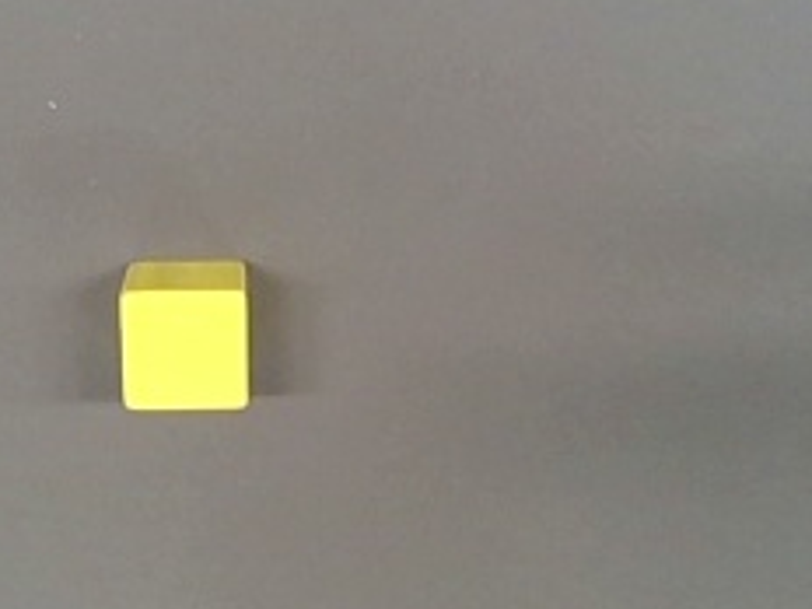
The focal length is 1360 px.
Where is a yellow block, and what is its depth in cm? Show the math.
Location: (180, 302)
Opposite edges: (124, 336), (246, 336)
Size in pixels = 246 - 124 = 122 px
Physical size ≈ 4.8 cm
Depth = focal length · physical size / size in pixels = 1360 · 4.8 / 122 = 53.5 cm
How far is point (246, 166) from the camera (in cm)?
57.2
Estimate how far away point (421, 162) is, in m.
0.572
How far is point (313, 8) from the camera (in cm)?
55.9
